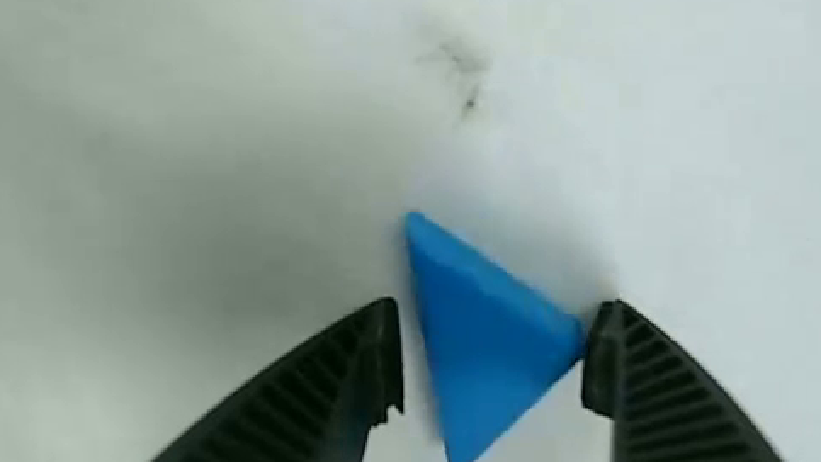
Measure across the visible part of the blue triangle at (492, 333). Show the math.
True size ≈ 2.7 cm
Opposite edges: (424, 346), (578, 318)
Apparent size = √((578 - 424)² + (346 - 318)²) = 157 px
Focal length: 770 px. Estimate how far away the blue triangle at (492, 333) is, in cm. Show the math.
Depth = focal length · true size / apparent size = 770 · 2.7 / 157 = 13.2 cm
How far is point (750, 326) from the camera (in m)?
0.140
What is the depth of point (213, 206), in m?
0.131
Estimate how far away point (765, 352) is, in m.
0.142
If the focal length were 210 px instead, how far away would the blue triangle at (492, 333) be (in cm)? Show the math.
Depth = focal length · true size / apparent size = 210 · 2.7 / 157 = 3.6 cm
